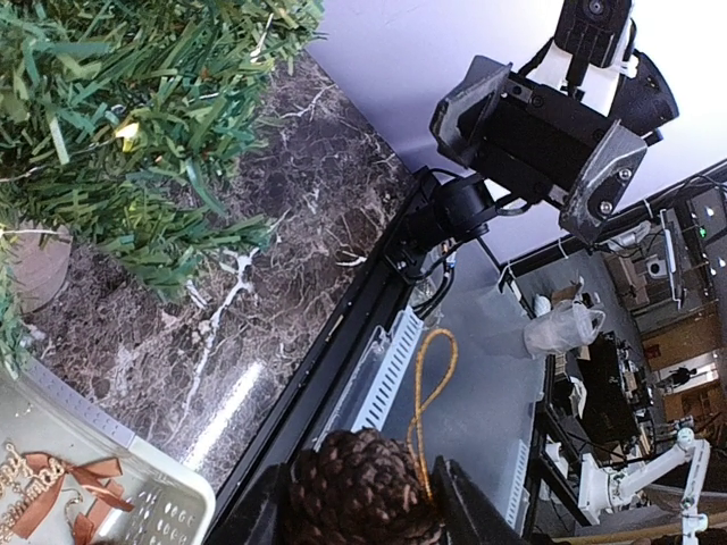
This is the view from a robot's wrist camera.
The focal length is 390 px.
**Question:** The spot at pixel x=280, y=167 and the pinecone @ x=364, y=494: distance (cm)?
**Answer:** 44.7 centimeters

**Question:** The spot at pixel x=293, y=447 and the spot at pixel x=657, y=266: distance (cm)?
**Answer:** 83.8 centimeters

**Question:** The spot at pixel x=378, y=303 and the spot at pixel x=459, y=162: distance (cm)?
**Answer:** 31.6 centimeters

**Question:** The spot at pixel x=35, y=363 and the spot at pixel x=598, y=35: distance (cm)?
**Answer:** 34.7 centimeters

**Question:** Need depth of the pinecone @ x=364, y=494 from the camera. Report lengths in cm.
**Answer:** 7.1 centimeters

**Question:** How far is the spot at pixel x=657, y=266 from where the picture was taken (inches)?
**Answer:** 27.2 inches

